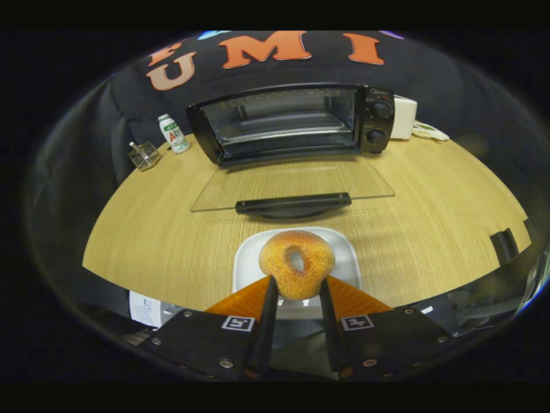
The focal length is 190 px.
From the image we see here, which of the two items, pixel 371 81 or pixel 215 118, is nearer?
pixel 215 118

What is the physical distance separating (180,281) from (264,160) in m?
0.284

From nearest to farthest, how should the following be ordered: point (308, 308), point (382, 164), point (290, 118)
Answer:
point (308, 308) < point (382, 164) < point (290, 118)

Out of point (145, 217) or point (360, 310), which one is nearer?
point (360, 310)

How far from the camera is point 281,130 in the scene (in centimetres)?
33.1

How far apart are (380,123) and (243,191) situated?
0.932 ft

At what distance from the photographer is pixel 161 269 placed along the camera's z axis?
0.771 ft

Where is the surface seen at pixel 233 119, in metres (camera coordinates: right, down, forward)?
(-0.113, -0.255, 0.424)

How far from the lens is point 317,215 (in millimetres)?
252

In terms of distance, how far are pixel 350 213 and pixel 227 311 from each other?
8.39 inches

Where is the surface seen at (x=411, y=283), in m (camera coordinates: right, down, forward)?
(0.153, 0.100, 0.155)

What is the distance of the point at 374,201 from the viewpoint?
9.91 inches

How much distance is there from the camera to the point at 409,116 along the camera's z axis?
32.1 centimetres

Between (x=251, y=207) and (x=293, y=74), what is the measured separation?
0.784 meters

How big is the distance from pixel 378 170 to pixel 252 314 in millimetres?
332

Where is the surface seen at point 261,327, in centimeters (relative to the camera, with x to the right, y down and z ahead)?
(-0.9, 6.9, 7.5)

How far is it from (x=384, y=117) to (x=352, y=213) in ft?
0.671

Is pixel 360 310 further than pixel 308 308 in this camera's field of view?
No

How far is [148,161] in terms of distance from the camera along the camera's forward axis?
22.40 inches

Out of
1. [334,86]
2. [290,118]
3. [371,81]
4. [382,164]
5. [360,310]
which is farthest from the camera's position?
[371,81]

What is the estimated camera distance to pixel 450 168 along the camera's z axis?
0.904 feet

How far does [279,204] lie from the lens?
0.231 meters

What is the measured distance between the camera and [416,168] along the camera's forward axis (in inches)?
11.55
